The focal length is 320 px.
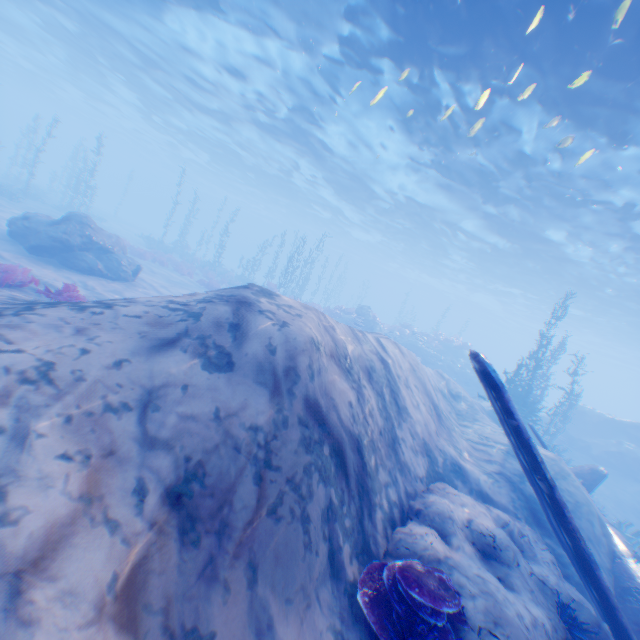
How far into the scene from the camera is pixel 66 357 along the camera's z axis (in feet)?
11.1

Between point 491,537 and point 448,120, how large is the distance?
15457mm

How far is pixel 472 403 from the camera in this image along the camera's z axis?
42.8 ft

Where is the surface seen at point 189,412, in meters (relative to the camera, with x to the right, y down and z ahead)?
(-1.45, 1.03, 3.55)

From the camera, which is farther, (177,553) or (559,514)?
(559,514)

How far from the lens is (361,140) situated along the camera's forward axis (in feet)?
63.6

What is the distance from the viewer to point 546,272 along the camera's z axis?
2750 cm

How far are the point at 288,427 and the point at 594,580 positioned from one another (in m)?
5.42

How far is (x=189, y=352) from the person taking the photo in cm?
407

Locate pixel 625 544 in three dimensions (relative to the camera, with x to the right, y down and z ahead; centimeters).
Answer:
(782, 575, 820)

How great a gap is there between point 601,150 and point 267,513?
16.3 meters

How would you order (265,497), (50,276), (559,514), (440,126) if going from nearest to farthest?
1. (265,497)
2. (559,514)
3. (50,276)
4. (440,126)

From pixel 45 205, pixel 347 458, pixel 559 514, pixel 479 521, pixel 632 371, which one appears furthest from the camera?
pixel 632 371

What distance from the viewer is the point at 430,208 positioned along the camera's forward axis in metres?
25.1

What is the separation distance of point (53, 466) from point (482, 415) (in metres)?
13.5

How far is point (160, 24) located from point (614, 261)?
96.9 feet

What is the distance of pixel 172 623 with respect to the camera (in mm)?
2553

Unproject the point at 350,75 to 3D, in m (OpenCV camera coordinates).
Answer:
(1.35, -10.79, 14.12)

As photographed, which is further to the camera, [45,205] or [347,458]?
[45,205]

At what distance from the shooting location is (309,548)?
3.68m

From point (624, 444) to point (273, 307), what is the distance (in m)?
25.5

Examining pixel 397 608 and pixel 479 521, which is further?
pixel 479 521

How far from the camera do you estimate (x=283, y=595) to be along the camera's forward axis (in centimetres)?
330
